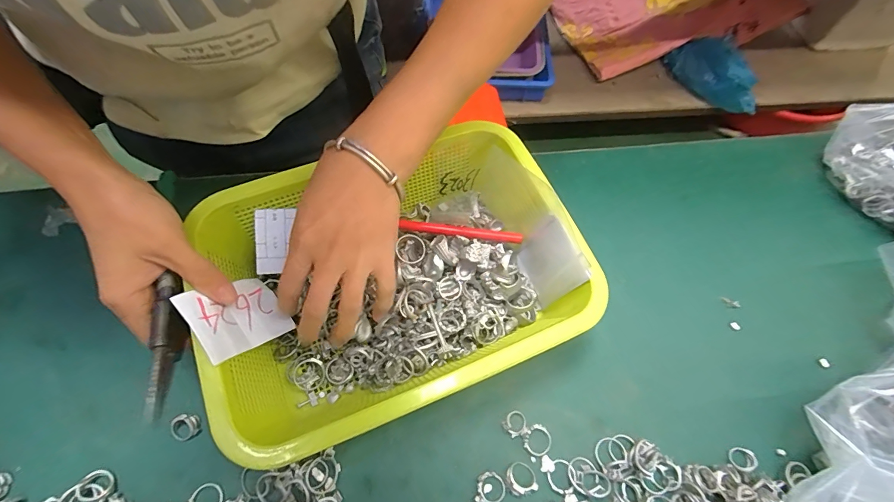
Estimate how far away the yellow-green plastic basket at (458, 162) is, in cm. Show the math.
Endpoints: (194, 363), (566, 207)
True size ≈ 31.5 cm
Size in pixels = √((566 − 194)² + (363 − 207)²) = 403 px
Focal length ≈ 400 px
Depth = focal length × true size / size in pixels = 400 × 31.5 / 403 = 31.3 cm
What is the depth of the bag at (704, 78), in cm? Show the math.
Endpoints: (668, 71), (753, 71)
True size ≈ 24.8 cm
Size in pixels = 753 − 668 = 85 px
Depth = focal length × true size / size in pixels = 400 × 24.8 / 85 = 116.7 cm
